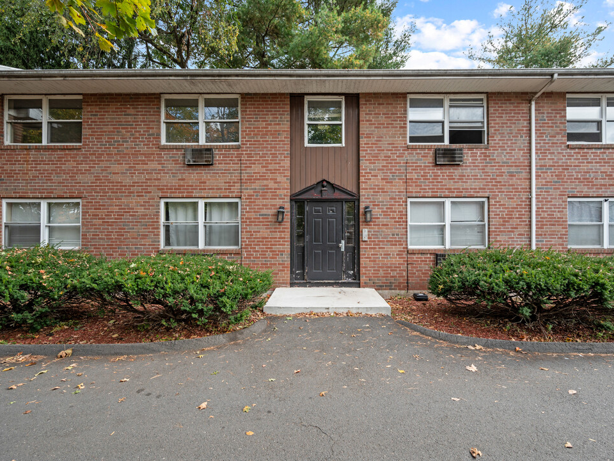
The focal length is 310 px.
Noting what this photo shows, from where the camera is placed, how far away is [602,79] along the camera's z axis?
7.08 meters

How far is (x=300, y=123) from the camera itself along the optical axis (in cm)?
800

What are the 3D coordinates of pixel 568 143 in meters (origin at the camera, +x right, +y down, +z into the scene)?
(6.61, -2.19, 7.68)

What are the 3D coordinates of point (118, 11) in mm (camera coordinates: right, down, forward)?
(-1988, -2308, 3323)

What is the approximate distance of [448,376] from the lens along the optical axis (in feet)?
11.7

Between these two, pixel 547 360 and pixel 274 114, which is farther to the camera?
pixel 274 114

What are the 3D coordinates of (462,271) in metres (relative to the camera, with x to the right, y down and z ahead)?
(2.62, 0.69, 5.14)

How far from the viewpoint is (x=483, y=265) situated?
508cm

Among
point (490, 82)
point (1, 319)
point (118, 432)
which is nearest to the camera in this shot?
point (118, 432)

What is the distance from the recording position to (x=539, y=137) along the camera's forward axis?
25.3ft

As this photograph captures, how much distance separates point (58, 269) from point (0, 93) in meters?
6.40

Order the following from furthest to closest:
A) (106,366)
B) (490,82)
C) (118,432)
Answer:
(490,82) → (106,366) → (118,432)

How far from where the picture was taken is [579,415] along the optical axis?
282 centimetres

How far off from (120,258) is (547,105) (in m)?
11.5

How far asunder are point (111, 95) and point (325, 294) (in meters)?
7.35

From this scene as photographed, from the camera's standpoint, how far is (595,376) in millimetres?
3562

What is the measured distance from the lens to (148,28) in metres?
3.62

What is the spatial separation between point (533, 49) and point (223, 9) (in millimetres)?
14947

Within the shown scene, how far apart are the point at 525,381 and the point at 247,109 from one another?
304 inches

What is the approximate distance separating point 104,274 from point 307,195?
188 inches

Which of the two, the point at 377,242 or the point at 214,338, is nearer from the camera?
the point at 214,338

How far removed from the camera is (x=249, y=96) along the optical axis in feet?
26.1

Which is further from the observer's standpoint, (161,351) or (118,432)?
(161,351)
